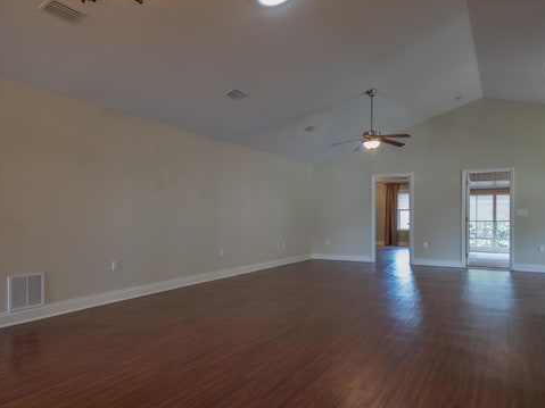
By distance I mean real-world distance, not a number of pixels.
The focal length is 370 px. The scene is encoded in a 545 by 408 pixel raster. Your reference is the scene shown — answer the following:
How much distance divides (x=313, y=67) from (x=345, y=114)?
2232mm

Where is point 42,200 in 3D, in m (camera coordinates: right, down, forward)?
(-2.60, -0.04, 4.18)

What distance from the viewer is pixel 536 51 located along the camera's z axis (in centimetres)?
515

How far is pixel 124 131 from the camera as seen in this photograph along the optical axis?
5.12m

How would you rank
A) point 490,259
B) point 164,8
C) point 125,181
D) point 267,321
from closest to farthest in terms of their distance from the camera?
point 164,8 → point 267,321 → point 125,181 → point 490,259

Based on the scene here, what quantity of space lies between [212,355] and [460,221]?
7.20 m

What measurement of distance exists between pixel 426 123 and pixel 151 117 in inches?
251

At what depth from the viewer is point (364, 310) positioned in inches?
180

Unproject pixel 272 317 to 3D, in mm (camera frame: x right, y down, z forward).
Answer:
(-2, 1318, 4266)

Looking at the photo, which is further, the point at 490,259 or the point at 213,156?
the point at 490,259

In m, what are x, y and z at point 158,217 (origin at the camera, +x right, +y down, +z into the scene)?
(-1.72, 0.21, 5.59)

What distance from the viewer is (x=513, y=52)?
5370 millimetres

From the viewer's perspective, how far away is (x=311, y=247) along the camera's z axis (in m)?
10.1

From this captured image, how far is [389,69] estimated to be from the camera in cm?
562

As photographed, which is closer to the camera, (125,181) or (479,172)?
(125,181)

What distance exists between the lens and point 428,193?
8.83 metres

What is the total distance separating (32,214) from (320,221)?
7.17 metres

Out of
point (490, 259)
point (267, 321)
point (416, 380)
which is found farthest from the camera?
point (490, 259)

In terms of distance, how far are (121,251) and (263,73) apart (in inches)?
120

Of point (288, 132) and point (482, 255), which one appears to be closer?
point (288, 132)

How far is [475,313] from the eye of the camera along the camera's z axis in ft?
14.7

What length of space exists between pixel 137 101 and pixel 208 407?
3976 millimetres

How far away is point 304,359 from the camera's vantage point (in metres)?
3.00
